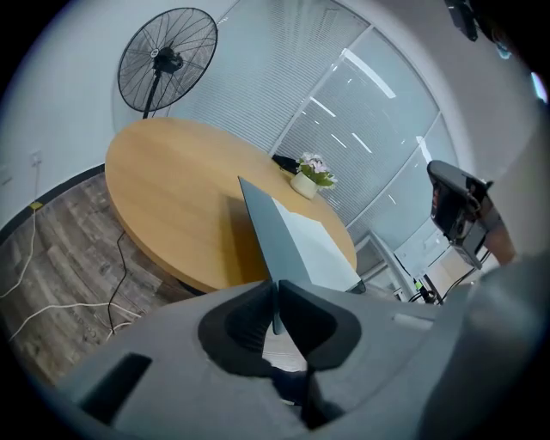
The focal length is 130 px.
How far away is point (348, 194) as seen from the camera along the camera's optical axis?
1.178 m

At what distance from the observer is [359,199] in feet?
3.925

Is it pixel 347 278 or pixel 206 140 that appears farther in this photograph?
pixel 206 140

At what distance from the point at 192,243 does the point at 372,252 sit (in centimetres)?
211.5

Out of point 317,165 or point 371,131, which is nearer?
point 317,165

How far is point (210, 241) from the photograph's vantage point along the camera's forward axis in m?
0.148

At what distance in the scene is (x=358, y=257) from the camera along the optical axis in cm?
161.5

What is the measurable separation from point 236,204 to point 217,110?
111.8 cm

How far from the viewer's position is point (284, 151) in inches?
39.82

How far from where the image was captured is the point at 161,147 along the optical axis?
22.0 cm

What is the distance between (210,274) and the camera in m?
0.119

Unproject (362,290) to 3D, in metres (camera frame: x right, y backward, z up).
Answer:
(1.029, -1.228, -0.860)

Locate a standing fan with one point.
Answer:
(168,61)

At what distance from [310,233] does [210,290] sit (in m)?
0.251

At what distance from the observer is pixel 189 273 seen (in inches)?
4.18

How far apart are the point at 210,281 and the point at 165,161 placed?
241 millimetres

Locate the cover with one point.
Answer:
(275, 241)

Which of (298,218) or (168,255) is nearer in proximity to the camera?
(168,255)

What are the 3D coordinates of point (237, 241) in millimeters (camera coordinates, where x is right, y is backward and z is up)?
(-51, -174, -33)
